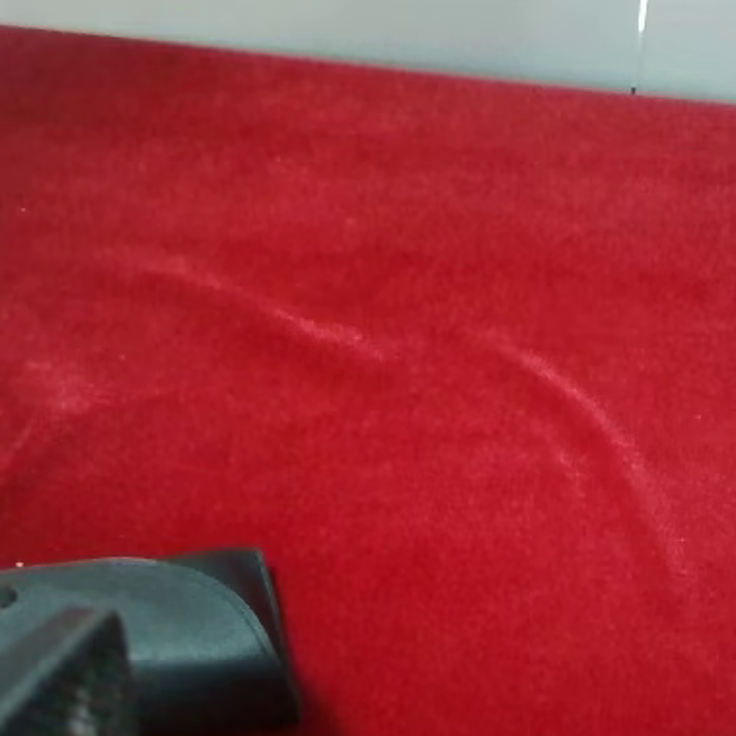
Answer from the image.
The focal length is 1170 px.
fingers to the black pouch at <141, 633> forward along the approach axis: 0.211 m.
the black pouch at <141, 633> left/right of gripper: Left.
